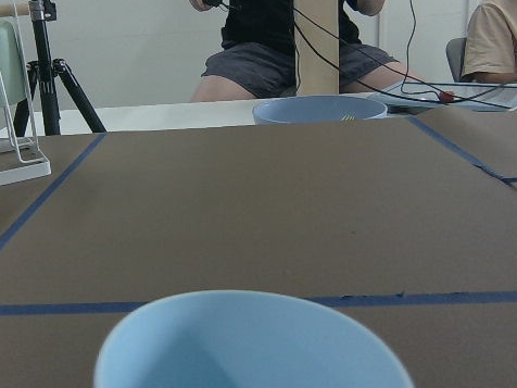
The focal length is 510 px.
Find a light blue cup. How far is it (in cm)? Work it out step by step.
Position in the image: (314, 108)
Endpoints: (253, 112), (384, 105)
Apparent size = √((384 − 253)² + (112 − 105)²) = 131 px
True size ≈ 19.6 cm
Distance = focal length × true size ÷ apparent size = 510 × 19.6 ÷ 131 = 76.3 cm
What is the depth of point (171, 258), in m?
0.340
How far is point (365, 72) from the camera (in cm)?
141.7
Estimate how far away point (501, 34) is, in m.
1.484
